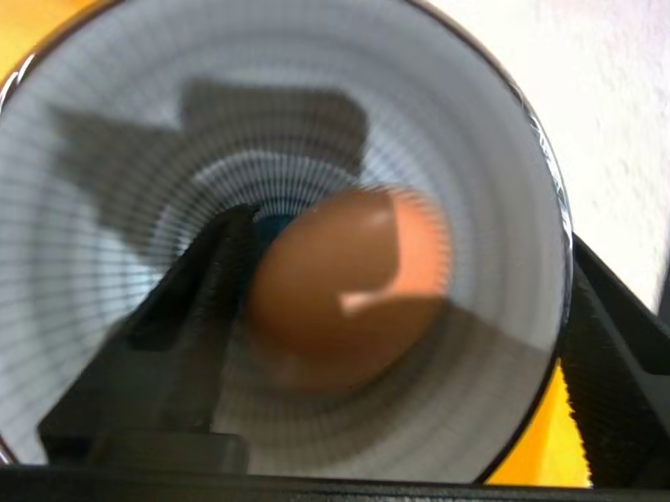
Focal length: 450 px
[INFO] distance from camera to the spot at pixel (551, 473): 151 millimetres.
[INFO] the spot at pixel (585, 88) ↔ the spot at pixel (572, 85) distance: 10 millimetres.
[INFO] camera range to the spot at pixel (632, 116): 228 millimetres.
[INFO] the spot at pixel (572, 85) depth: 211 millimetres.
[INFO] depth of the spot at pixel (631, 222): 221 millimetres.
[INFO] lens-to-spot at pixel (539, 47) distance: 204 millimetres.
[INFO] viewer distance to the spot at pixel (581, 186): 208 millimetres.
